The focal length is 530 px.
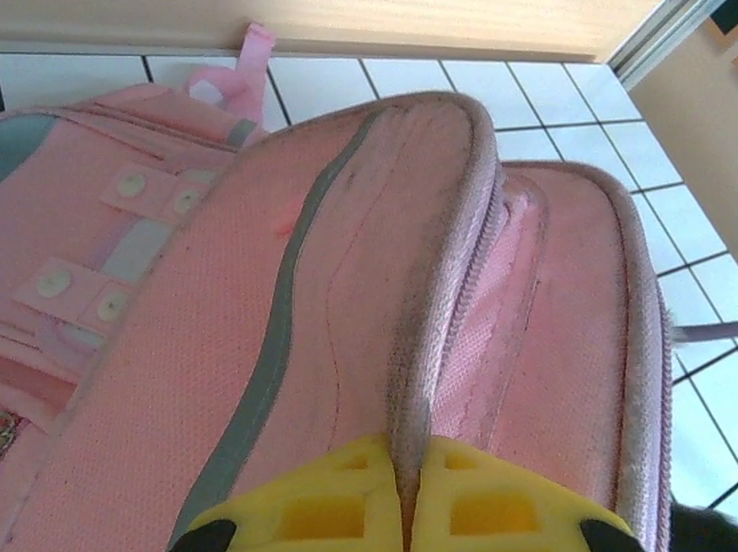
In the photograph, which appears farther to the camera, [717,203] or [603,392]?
[717,203]

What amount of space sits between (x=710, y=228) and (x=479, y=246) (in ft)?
2.164

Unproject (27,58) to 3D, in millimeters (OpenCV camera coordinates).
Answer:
(-246, -157, 384)

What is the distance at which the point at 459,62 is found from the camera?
0.582 m

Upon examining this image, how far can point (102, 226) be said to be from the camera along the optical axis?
341mm

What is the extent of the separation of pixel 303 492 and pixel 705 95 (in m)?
0.794

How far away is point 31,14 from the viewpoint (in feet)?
1.281

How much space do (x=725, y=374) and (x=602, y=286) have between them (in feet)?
1.680

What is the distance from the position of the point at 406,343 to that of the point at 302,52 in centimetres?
46.9

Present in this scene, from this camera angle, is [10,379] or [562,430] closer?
[562,430]

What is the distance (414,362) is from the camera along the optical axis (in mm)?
92

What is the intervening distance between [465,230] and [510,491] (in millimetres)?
51

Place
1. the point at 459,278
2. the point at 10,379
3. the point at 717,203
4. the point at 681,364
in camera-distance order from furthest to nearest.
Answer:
1. the point at 717,203
2. the point at 681,364
3. the point at 10,379
4. the point at 459,278

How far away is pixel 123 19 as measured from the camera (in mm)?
419

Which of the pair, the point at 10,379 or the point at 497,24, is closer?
the point at 10,379

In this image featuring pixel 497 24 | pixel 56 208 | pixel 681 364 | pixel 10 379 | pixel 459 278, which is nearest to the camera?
pixel 459 278

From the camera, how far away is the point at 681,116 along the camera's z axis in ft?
2.291

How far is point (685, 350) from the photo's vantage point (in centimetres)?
51.4

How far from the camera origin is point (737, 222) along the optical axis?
0.658 meters

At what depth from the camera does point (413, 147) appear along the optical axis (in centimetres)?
15.6

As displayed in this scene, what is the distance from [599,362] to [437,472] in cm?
5.4

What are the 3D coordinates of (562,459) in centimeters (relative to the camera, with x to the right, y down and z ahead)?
(4.0, 3.8, 10.7)

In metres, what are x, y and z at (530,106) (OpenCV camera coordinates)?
(0.185, -0.195, 0.596)
